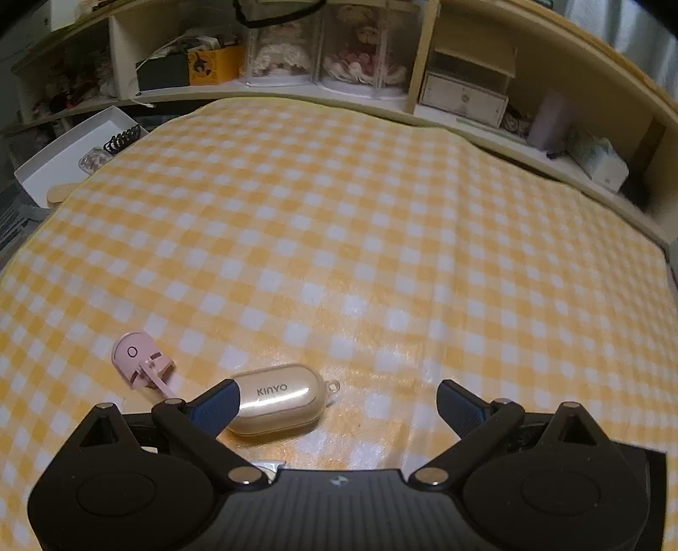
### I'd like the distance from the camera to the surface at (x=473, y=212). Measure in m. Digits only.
0.38

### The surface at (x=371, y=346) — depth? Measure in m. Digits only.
0.27

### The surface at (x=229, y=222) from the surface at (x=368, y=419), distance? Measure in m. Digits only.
0.24

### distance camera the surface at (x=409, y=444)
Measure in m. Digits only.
0.22

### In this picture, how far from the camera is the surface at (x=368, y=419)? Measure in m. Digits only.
0.23

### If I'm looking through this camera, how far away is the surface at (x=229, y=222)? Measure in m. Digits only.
0.32

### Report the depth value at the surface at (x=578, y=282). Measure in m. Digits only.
0.34

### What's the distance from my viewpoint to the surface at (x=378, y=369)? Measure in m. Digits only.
0.26

